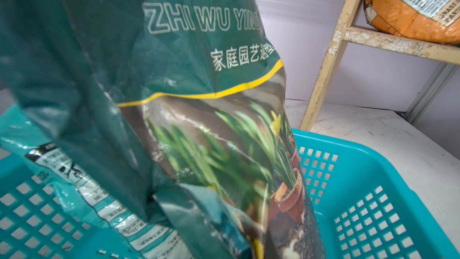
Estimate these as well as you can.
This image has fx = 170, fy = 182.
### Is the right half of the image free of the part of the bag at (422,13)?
No

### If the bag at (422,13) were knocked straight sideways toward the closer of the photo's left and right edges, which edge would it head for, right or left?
Right

